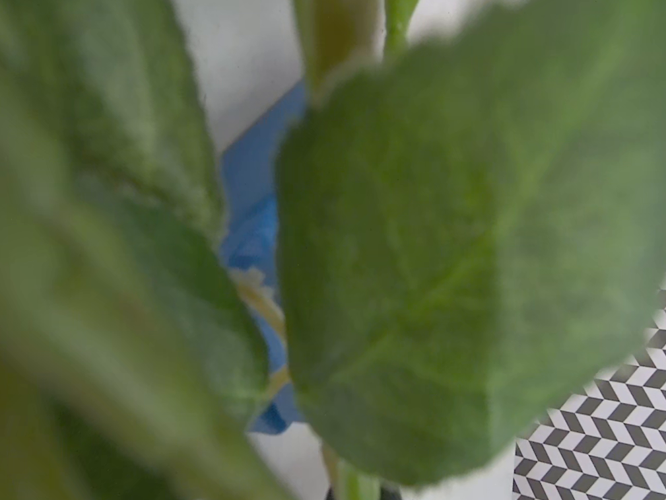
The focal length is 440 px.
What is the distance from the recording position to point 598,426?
0.638 metres

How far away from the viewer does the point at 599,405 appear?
0.633 m

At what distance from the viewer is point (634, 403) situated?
61.2cm

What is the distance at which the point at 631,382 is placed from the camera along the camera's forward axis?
612 millimetres

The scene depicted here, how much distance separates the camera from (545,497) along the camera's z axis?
2.244 feet
